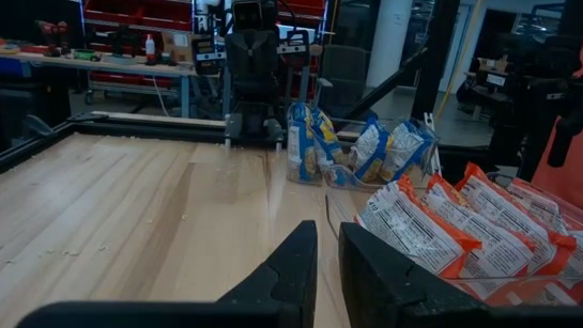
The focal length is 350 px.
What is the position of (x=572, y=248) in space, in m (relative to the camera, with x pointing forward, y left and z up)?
(0.281, -0.239, -0.072)

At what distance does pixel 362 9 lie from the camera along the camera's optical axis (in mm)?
4878

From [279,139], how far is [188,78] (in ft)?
8.909

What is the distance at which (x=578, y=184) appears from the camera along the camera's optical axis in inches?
106.61

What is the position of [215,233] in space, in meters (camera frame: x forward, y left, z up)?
(0.426, 0.093, -0.086)

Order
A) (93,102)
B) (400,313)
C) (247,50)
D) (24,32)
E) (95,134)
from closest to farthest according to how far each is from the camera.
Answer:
1. (400,313)
2. (247,50)
3. (95,134)
4. (24,32)
5. (93,102)

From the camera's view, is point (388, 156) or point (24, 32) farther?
point (24, 32)

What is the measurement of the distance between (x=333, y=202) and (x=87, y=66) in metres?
2.932

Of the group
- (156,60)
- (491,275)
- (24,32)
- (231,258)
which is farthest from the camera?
(24,32)

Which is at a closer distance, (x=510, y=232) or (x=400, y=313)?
(x=400, y=313)

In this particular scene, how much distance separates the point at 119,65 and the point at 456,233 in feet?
10.252

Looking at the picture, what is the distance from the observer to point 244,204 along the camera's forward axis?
0.502 meters

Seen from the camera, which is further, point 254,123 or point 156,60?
point 156,60

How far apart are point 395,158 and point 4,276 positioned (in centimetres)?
54.9

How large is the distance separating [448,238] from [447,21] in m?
0.581

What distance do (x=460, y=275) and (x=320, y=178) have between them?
35.3 centimetres

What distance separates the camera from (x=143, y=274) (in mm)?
345

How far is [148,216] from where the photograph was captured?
446 mm

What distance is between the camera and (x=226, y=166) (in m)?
0.629

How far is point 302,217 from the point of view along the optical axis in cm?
48.6

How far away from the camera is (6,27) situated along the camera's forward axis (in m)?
3.540

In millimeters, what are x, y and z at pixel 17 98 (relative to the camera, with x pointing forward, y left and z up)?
(2606, 2018, 478)

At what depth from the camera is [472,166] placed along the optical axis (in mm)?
401
